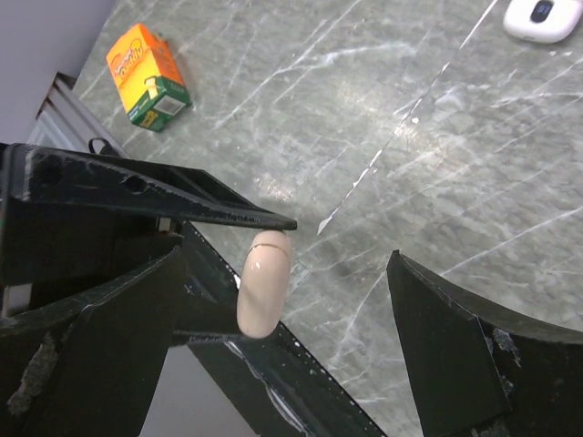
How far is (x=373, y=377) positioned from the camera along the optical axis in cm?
35.4

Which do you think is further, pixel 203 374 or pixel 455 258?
pixel 203 374

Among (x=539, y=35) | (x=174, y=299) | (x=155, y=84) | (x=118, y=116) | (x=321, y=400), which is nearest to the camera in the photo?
(x=174, y=299)

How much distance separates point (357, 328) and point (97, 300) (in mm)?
307

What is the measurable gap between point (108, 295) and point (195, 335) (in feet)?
0.32

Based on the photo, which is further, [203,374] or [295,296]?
[203,374]

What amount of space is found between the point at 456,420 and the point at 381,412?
30.2 cm

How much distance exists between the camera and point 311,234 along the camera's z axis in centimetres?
39.1

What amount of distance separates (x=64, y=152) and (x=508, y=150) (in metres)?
0.33

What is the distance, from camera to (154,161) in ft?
1.65

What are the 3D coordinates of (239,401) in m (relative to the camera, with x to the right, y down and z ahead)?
(-0.069, 0.216, 0.415)

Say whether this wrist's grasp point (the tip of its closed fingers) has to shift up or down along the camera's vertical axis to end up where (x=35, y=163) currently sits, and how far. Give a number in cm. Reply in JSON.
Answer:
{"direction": "up", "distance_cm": 3.9}

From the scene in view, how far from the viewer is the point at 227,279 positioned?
436mm

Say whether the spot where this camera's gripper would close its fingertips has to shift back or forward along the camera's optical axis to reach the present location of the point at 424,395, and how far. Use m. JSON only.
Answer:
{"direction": "back", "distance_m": 0.043}

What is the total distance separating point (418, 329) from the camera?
111mm

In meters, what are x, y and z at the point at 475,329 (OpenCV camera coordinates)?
(0.038, 0.024, 0.075)

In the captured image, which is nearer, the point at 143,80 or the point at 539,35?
the point at 539,35

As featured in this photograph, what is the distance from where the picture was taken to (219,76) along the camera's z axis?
0.46 meters

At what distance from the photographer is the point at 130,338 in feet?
0.34

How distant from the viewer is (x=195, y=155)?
1.548ft

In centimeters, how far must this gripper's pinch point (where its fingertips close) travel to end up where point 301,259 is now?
24.8

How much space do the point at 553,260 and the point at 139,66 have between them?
0.50 m

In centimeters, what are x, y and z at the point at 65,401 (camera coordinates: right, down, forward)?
(-4.9, 3.9, 7.5)

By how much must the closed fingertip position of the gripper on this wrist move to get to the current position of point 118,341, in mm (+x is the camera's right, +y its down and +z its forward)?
(-43, 15, -53)

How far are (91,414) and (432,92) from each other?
0.36m

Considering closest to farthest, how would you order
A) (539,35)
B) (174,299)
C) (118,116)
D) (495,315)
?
1. (495,315)
2. (174,299)
3. (539,35)
4. (118,116)

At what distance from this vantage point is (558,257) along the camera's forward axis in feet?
0.96
